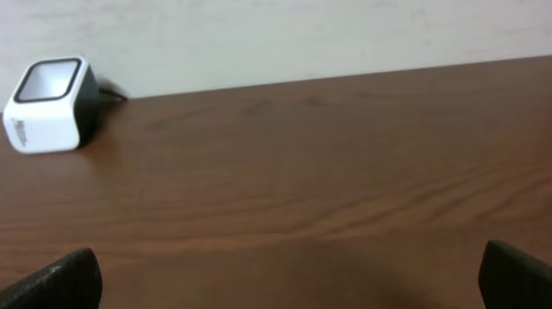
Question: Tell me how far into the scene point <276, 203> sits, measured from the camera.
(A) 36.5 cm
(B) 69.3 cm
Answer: A

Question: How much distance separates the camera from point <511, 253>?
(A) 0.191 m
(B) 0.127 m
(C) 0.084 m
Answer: C

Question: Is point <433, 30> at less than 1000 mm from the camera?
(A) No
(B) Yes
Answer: B

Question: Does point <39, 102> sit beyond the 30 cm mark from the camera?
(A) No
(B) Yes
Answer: B

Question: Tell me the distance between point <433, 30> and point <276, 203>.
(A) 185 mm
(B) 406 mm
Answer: B

